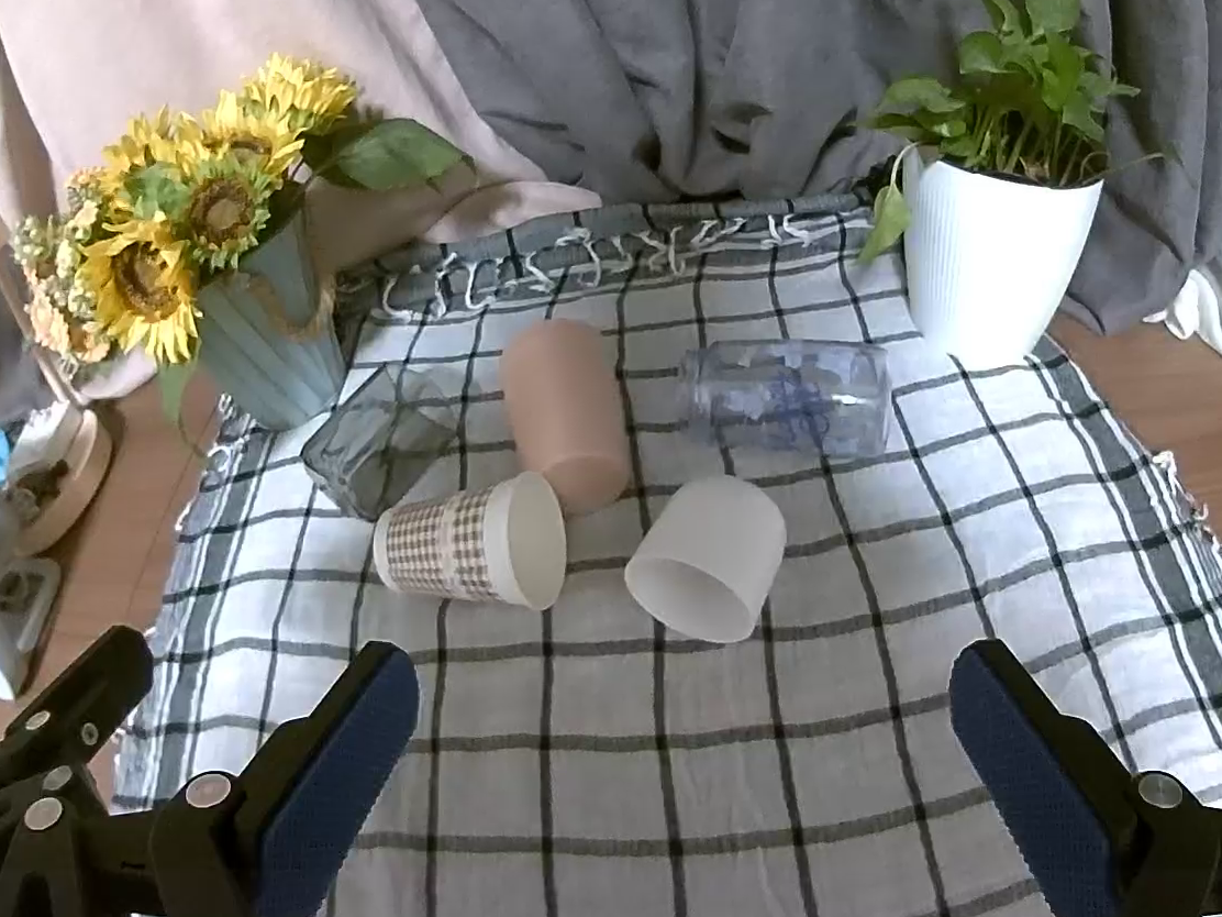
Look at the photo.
Compared with the checked paper cup @ [469, 542], which side is the frosted white cup @ [706, 558] on in the image, left or right?
A) left
B) right
B) right
In the wrist camera image, does the white potted plant need to be moved right or left to be at the frosted white cup @ [706, 558]?
A) left
B) right
A) left
Relative to the white potted plant, which way is the sunflower vase in the photo: right or left?
A) right
B) left
B) left
The spot occupied by the white potted plant @ [996, 261] is where the pink cup @ [563, 416] needs to end up; what move in the camera's left/right, up/down and forward/back directions gets it there?
A) right by 265 mm; up by 100 mm; forward by 5 mm
B) right by 265 mm; down by 100 mm; forward by 5 mm
C) left by 265 mm; down by 100 mm; forward by 5 mm
D) left by 265 mm; up by 100 mm; forward by 5 mm
A) right by 265 mm; up by 100 mm; forward by 5 mm
Is the pink cup @ [563, 416] less wide than 44 mm?
A) Yes
B) No
B) No
The white potted plant doesn't move. Which direction in the frame, up or down, does the checked paper cup @ [469, 542] have to travel to reach it?
A) up
B) down
A) up
